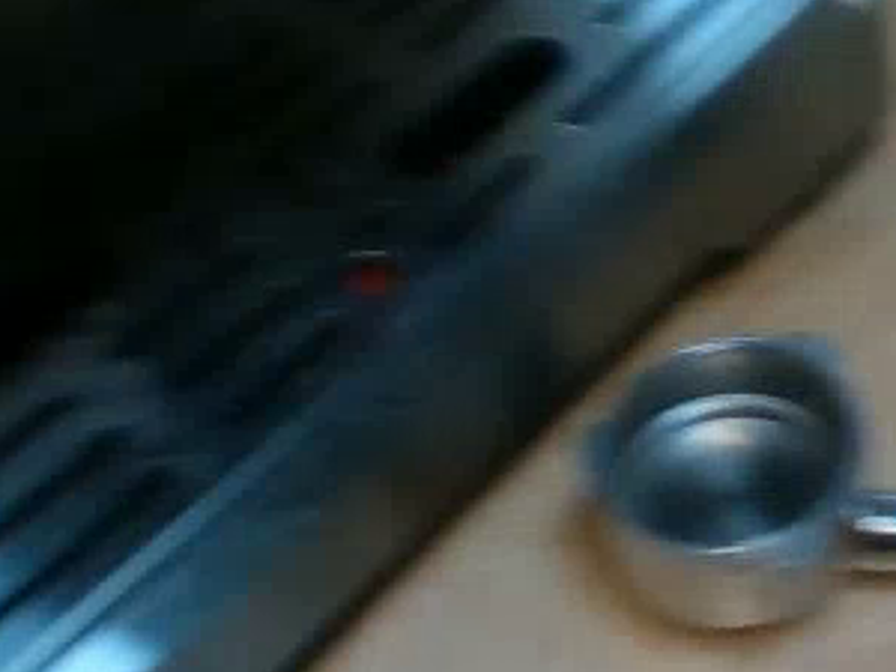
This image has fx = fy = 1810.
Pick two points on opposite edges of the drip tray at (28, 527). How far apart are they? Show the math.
Actual size ≈ 12.3 cm
Edges: (95, 127), (463, 498)
Apparent size = √((463 - 95)² + (498 - 127)²) = 523 px
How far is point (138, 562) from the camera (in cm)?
34.9
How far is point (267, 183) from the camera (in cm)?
41.2
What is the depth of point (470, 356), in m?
0.384
